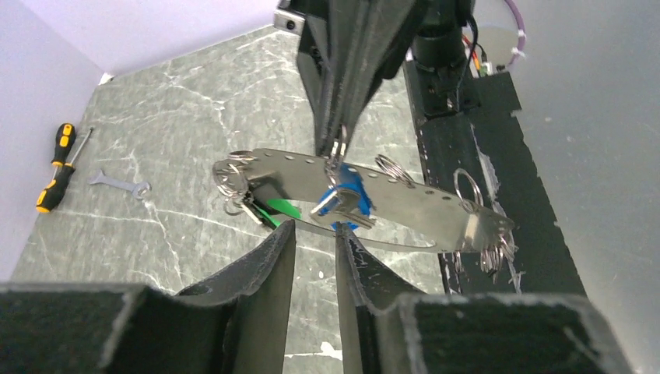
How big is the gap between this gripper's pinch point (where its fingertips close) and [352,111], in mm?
54

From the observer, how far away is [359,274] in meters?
0.09

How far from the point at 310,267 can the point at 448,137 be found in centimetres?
23.4

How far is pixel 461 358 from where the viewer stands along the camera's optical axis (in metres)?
0.03

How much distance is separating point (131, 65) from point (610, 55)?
0.94 meters

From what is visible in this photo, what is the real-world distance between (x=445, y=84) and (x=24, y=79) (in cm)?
78.9

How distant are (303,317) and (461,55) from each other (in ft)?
1.27

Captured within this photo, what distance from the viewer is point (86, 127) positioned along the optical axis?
0.72 meters

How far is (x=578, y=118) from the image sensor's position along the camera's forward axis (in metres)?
0.38

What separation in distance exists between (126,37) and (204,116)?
0.35 meters

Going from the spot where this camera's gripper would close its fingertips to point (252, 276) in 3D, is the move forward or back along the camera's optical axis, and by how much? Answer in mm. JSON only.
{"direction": "back", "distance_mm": 64}

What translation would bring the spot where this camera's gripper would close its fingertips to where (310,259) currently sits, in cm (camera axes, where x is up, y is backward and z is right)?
(-6.8, -25.7, -1.6)

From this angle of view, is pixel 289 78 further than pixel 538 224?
Yes

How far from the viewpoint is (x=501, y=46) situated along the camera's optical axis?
457 mm

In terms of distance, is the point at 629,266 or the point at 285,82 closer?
the point at 629,266

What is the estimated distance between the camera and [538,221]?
339 mm

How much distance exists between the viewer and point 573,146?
0.36 m

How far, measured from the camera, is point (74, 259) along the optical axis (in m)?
0.54

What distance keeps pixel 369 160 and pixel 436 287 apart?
0.18 metres

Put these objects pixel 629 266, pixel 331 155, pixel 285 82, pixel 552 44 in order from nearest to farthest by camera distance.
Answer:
pixel 331 155
pixel 629 266
pixel 552 44
pixel 285 82

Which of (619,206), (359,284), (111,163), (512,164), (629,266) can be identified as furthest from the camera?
(111,163)

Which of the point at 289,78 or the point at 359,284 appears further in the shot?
the point at 289,78

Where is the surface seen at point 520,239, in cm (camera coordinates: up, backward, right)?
(-5.1, -33.6, 19.3)

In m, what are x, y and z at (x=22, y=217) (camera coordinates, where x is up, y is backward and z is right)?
(-0.052, -0.609, -0.563)

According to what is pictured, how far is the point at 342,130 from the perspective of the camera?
14.5 cm

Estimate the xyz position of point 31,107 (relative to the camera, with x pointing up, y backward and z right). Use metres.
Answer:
(0.162, -0.658, -0.589)

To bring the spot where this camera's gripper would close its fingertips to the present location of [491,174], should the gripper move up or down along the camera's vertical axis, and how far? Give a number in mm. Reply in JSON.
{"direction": "up", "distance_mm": 34}
